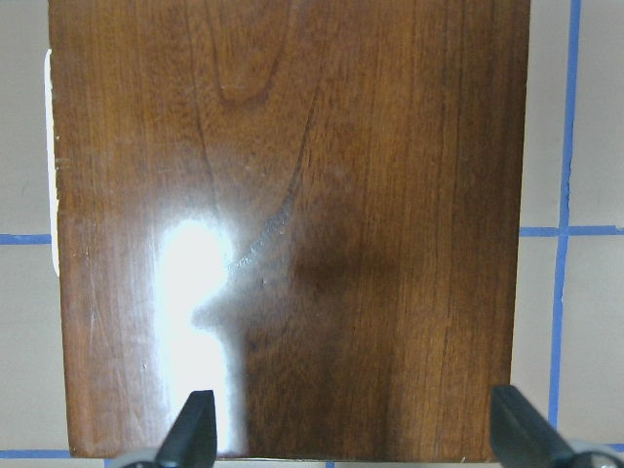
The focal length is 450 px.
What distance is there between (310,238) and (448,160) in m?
0.082

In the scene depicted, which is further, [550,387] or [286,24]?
[550,387]

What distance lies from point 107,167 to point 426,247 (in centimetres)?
16.9

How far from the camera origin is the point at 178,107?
0.740 feet

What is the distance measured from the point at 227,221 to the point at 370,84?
0.330 feet

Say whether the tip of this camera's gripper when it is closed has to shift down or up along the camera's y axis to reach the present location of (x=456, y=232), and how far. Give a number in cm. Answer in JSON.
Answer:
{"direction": "up", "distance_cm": 5.9}

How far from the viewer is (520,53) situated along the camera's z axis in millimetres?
223

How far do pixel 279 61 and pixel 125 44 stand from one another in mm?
76

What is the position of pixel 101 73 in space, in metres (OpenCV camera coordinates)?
(-0.106, -0.079, 0.223)

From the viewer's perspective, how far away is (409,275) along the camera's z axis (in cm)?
23.8

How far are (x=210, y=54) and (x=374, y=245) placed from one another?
0.127m

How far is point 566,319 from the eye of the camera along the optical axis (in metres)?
0.484

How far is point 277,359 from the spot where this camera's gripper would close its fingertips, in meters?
0.090

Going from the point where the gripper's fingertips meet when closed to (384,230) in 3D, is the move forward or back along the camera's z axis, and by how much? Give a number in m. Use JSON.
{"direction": "forward", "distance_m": 0.075}

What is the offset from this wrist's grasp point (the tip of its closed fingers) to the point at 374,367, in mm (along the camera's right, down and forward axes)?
(20, 14, 83)

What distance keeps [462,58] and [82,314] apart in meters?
0.235

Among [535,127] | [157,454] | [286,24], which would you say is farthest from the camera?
[535,127]

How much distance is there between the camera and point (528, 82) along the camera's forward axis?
457 mm

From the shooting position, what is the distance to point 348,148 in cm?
23.0

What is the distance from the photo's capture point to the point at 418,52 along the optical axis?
222 millimetres

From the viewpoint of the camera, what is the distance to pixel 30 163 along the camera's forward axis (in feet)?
1.514

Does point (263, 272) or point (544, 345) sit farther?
point (544, 345)

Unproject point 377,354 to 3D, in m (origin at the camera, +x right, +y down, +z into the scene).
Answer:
(0.033, 0.065, 0.243)

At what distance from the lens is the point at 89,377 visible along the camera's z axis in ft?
0.796

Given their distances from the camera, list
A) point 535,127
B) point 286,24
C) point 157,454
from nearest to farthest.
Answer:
1. point 157,454
2. point 286,24
3. point 535,127

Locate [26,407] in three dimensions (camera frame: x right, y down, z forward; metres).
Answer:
(-0.316, 0.190, 0.490)
